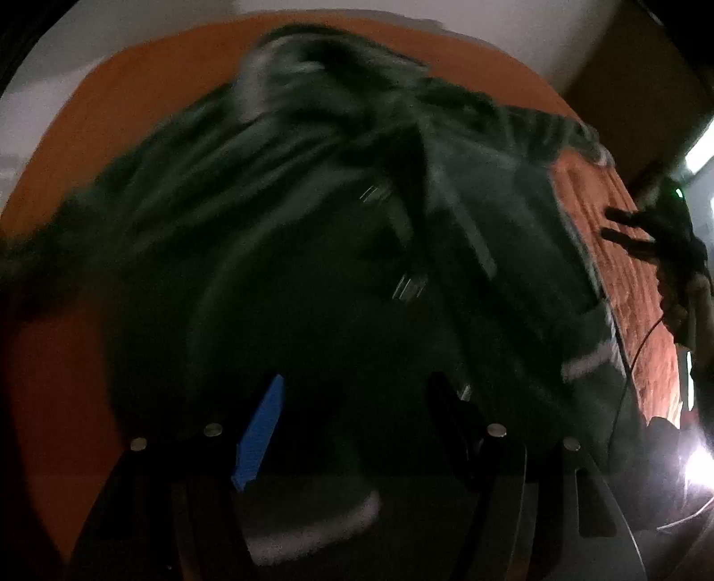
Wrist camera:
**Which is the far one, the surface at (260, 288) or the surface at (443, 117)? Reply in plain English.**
Of the pair the surface at (260, 288) and the surface at (443, 117), the one farther out is the surface at (443, 117).

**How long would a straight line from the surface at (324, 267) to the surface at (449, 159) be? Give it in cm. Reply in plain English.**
From the surface at (324, 267) to the surface at (449, 159) it is 18.8 centimeters.

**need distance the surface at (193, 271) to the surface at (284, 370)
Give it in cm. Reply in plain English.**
The segment joining the surface at (193, 271) and the surface at (284, 370) has a length of 10.9 centimeters.

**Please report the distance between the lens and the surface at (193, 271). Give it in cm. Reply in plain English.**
Along the camera's viewing axis, the surface at (193, 271) is 19.3 centimeters out.

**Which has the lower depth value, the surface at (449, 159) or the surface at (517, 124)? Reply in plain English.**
The surface at (449, 159) and the surface at (517, 124) differ in depth, and the closer of them is the surface at (449, 159).

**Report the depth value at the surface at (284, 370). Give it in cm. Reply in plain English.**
The distance from the camera to the surface at (284, 370) is 18.7 centimeters.

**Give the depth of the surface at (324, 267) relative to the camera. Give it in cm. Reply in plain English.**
The distance between the lens and the surface at (324, 267) is 21.1 centimeters.

